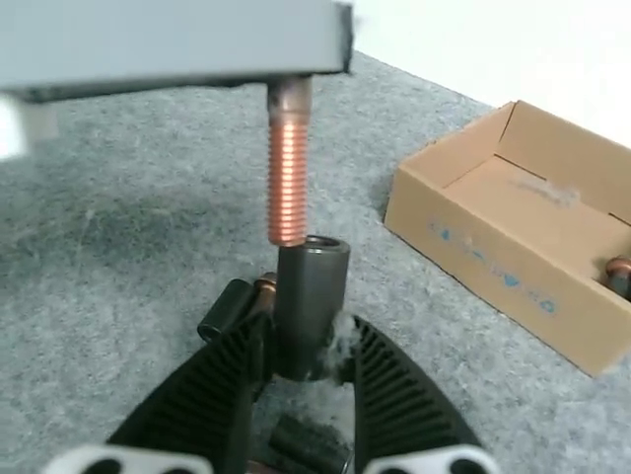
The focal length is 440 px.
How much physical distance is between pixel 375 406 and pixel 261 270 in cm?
18.3

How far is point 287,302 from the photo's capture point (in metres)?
0.117

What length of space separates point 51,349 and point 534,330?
249 mm

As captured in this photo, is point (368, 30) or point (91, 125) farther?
point (368, 30)

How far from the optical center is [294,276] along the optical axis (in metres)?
0.114

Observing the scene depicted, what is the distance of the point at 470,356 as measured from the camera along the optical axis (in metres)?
0.231

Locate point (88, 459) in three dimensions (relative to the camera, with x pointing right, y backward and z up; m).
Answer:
(-0.036, -0.068, -0.034)

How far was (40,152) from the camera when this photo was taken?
1.114 feet

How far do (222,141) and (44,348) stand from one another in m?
0.208

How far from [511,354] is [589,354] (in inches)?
1.44

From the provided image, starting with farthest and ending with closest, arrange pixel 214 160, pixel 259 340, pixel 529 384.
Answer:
pixel 214 160 > pixel 529 384 > pixel 259 340

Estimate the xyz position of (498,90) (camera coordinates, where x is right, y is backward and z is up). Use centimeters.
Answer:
(17.2, -44.8, 14.7)

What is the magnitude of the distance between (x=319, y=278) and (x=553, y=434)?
15.8 cm

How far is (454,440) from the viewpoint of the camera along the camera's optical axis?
80 mm

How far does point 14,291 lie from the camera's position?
0.242 metres

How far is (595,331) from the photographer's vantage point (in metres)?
0.218

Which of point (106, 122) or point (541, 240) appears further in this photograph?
point (106, 122)

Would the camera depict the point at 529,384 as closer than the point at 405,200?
Yes

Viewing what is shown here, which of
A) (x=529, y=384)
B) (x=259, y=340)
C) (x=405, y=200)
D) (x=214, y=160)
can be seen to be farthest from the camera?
(x=214, y=160)

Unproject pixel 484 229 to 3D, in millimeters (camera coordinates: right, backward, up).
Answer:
(84, -238, 4)

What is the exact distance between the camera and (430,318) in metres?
0.248

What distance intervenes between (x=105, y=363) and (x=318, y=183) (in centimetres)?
18.8

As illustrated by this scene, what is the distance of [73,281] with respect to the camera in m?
0.250
